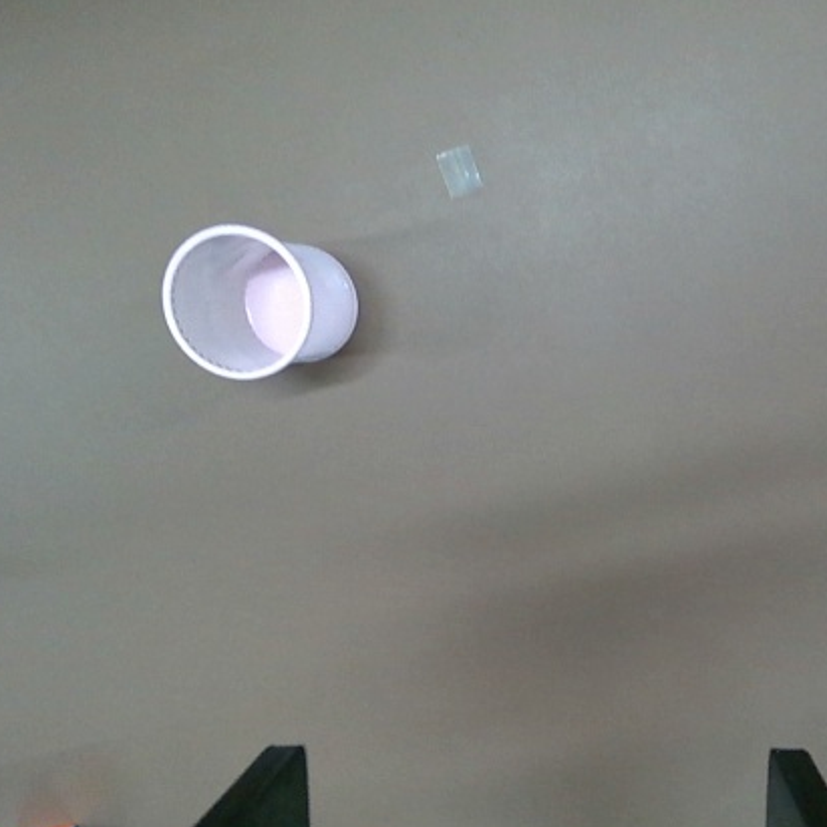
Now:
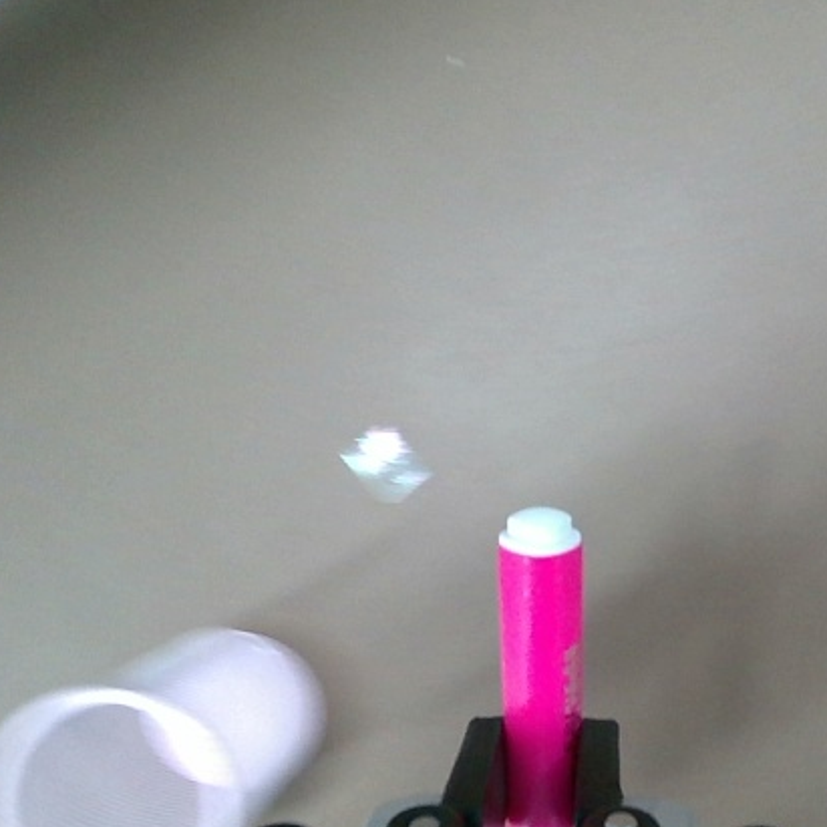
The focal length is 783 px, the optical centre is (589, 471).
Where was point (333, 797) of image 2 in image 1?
[347, 382]
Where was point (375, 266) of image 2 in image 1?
[499, 28]
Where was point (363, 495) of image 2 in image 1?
[436, 185]
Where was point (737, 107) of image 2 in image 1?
[779, 11]
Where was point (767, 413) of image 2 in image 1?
[720, 230]
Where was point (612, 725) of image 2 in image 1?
on the gripper
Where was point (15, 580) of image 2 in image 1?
[181, 156]
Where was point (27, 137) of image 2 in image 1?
out of view
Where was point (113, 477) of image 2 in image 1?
[271, 109]
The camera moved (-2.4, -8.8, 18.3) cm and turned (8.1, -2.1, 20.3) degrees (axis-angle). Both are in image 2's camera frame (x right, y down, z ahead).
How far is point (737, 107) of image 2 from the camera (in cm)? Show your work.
Same point in image 1: (779, 11)
Lens distortion: small
Corrected for the turn = (779, 11) rotated by (-8.1, 2.1, -20.3) degrees = (652, 107)
Shift in x = 652 - 737 = -85 px
Pixels from centre = 652 - 589 = 63 px
Depth = (focal length * move right - pixels from centre * move ahead) / shift = (783 * (-2.4) - 63 * 18.3) / (-85) = (-1879.2 - 1152.9) / (-85) = -3032.1 / (-85) = 35.7 cm
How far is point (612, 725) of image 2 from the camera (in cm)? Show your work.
Same point in image 1: it moves with the camera, so can't triangulate
Estimated depth ≈ 15.8 cm
